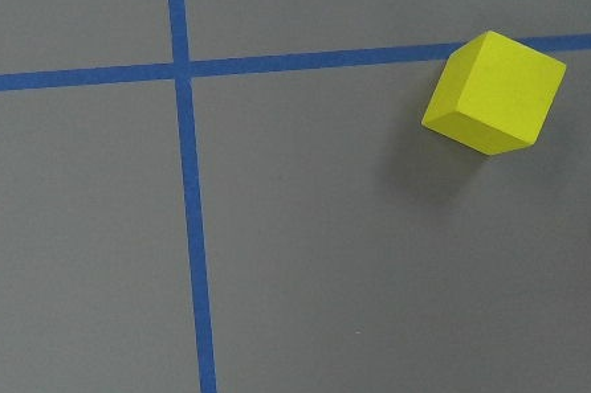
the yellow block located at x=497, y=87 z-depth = 33.8 centimeters
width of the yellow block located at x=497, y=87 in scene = 6.3 centimeters
